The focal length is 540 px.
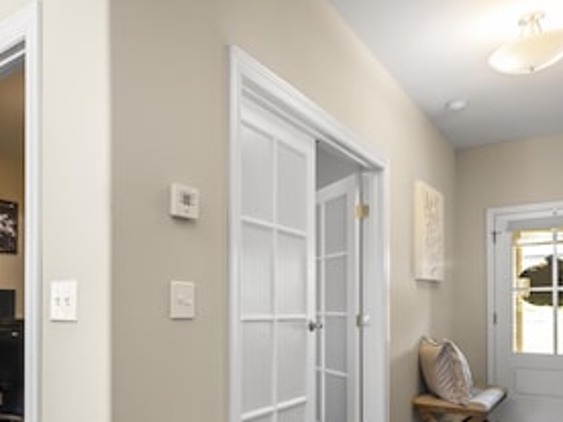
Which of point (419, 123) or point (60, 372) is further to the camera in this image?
point (419, 123)

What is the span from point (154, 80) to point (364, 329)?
95.3 inches

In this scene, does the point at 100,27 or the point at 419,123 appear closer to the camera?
the point at 100,27

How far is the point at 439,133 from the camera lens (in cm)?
526

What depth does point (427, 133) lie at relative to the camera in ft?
15.9

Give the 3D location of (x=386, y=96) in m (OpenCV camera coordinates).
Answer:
(0.59, -0.68, 3.88)

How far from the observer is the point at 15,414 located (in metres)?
4.39

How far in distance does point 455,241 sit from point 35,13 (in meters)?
4.67

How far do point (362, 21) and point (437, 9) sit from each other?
35cm

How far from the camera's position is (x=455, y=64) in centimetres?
392

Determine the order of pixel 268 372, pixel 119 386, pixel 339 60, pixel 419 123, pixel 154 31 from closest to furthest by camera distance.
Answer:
1. pixel 119 386
2. pixel 154 31
3. pixel 268 372
4. pixel 339 60
5. pixel 419 123

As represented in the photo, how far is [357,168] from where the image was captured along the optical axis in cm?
375

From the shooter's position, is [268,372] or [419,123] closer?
[268,372]

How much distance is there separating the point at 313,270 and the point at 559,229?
333 centimetres

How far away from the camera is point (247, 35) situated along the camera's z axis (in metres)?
2.26

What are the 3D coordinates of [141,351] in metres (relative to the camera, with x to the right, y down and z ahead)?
(-0.41, 0.41, 1.52)

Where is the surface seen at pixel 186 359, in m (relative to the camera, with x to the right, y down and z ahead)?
(-0.31, 0.49, 1.71)

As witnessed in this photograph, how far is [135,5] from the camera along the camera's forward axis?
1.66 meters

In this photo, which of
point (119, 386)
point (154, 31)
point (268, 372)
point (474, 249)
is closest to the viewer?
point (119, 386)

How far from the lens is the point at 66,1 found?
167 cm

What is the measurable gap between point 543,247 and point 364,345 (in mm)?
2563

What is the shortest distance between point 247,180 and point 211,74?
544 mm

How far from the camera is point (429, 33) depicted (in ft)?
11.4
